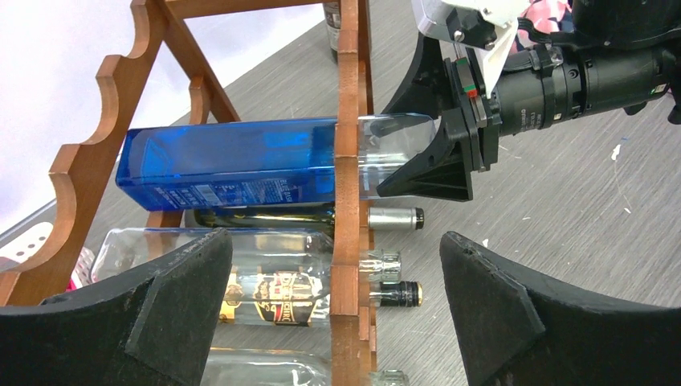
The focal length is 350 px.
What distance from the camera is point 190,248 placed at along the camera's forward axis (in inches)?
4.56

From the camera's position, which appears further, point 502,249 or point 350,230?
point 502,249

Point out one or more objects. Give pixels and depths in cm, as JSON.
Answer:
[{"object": "blue bottle", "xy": [233, 165], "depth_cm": 29.1}, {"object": "wine rack", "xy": [348, 96], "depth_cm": 26.5}]

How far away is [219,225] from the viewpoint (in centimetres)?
41.3

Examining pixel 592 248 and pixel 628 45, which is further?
pixel 592 248

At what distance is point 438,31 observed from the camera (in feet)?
0.610

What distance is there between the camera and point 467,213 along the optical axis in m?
0.463

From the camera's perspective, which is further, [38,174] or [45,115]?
[38,174]

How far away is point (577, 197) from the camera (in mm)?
454

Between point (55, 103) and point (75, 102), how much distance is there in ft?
0.076

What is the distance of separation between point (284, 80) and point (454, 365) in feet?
1.701

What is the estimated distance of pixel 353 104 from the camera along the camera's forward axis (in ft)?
0.863

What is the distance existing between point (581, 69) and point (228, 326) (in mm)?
437

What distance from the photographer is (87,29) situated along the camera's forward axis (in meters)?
0.474

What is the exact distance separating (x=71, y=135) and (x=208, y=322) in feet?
1.918

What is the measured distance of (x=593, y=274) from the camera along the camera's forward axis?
40.7 cm

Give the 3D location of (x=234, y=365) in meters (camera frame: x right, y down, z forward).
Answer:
(-0.077, 0.123, 0.249)

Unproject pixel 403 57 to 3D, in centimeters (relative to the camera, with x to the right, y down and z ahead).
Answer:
(11.3, -24.5, 61.6)
